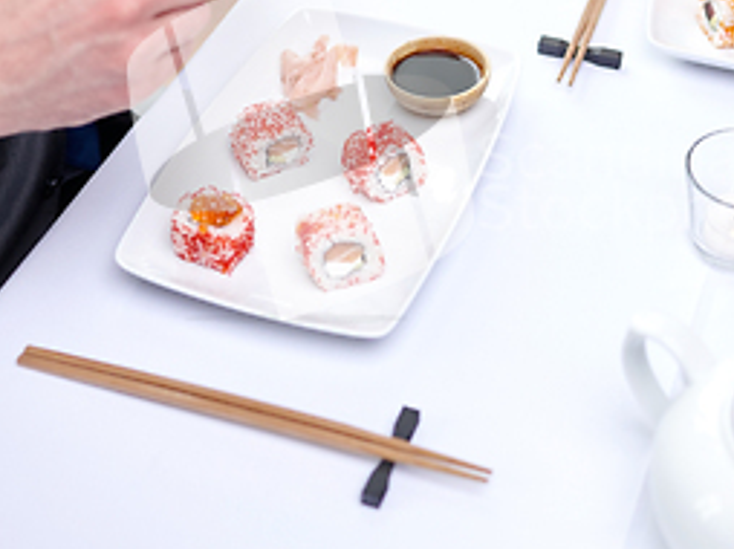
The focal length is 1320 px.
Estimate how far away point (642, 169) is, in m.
0.73
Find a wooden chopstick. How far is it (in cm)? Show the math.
Location: (244, 411)
Opposite edges: (24, 353), (486, 475)
Size in the image = √((486 - 24)² + (475 - 353)²) = 478 px
Actual size ≈ 21.9 cm
Depth = focal length · actual size / size in the image = 1320 · 21.9 / 478 = 60.5 cm
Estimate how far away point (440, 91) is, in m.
0.76
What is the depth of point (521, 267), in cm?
67.7
